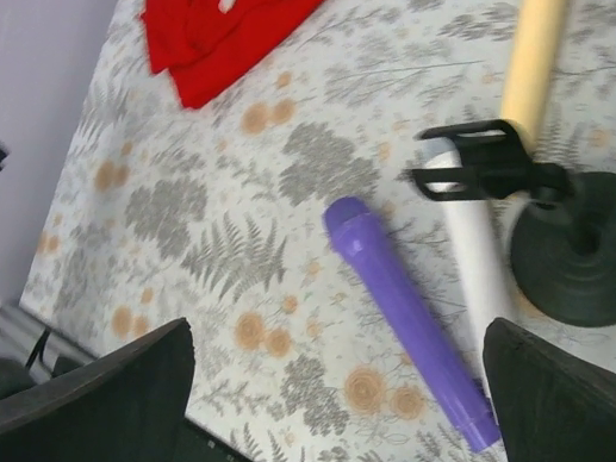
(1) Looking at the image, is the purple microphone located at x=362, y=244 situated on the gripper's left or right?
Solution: right
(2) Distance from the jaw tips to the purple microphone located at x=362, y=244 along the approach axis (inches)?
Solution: 8.0 inches
